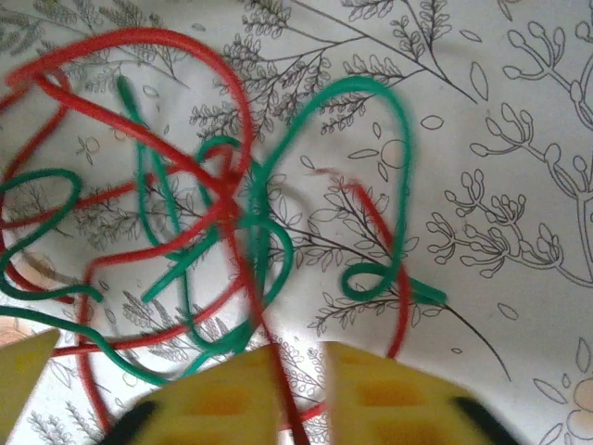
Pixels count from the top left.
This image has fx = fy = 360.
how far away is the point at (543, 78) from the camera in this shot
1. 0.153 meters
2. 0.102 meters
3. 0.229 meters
2
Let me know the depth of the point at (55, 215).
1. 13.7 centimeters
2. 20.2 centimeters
1
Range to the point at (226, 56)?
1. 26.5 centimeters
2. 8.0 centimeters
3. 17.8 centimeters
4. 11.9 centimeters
4
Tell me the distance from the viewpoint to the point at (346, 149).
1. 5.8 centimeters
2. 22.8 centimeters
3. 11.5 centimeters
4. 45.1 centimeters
3
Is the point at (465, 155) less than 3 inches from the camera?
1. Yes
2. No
2
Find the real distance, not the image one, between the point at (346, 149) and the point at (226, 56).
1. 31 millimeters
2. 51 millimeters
2
